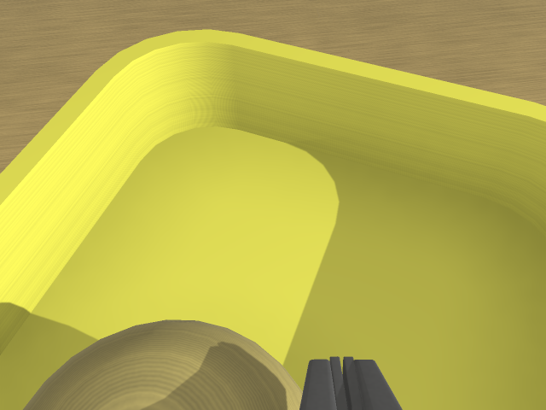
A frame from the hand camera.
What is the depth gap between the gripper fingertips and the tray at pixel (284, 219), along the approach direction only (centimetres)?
Around 9.8 cm
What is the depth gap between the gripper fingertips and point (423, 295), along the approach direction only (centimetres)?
Around 7.2 cm
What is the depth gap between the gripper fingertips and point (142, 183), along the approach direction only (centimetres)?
Around 11.2 cm
